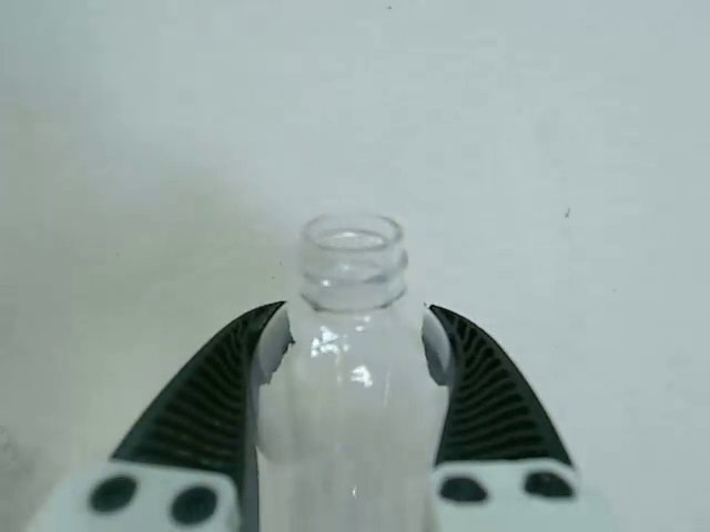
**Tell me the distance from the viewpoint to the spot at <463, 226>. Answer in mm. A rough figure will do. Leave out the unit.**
181

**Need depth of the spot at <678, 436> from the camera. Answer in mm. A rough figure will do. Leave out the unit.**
193

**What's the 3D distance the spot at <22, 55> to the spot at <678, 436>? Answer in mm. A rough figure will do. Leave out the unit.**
280

